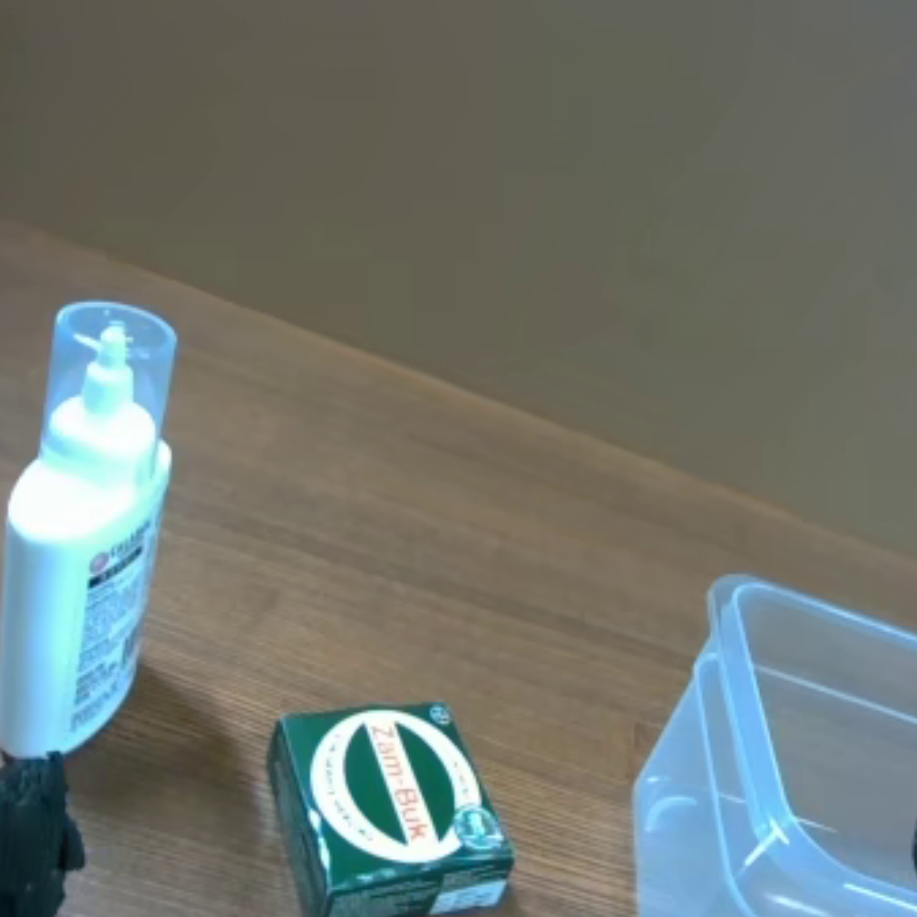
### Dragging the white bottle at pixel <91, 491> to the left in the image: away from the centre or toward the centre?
away from the centre

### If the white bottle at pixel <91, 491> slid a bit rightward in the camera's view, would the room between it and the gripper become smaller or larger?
smaller

